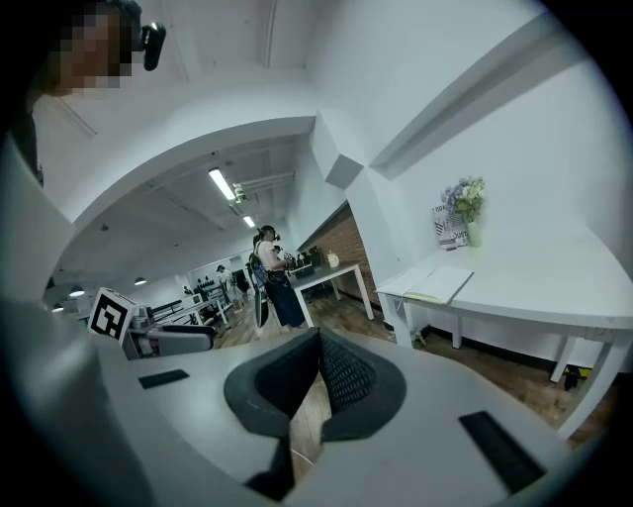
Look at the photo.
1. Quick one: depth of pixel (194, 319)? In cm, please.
about 317.6 cm
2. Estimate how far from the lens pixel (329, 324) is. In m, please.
about 1.963 m
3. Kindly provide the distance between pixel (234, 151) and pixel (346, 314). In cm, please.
about 330.5 cm
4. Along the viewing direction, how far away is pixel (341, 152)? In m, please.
about 0.975 m
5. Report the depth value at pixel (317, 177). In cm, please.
about 200.3 cm
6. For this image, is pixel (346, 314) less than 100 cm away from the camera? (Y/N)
N
